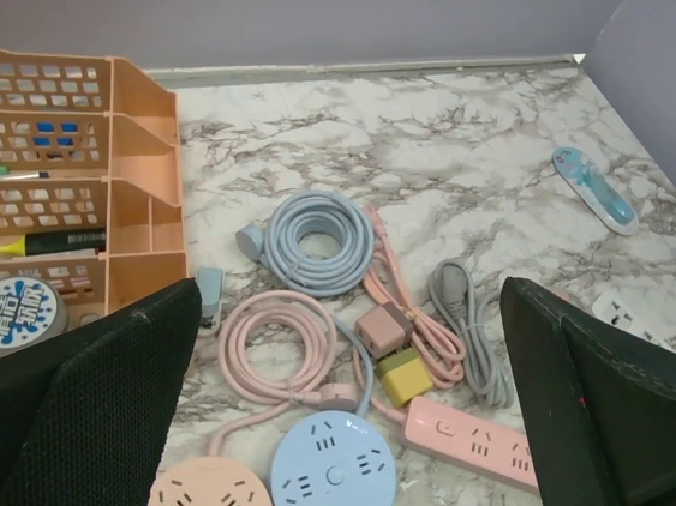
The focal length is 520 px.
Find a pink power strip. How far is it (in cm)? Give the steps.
Position in the image: (450, 434)
Endpoints: (466, 467), (483, 421)
Size in the image = sqrt((483 - 466)**2 + (467 - 421)**2) = 49 px
Actual size ~ 4.5 cm
Depth = focal length * actual size / size in the image = 520 * 4.5 / 49 = 47.8 cm
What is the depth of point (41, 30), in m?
0.569
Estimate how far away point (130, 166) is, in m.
0.546
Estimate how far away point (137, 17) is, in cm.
60.0
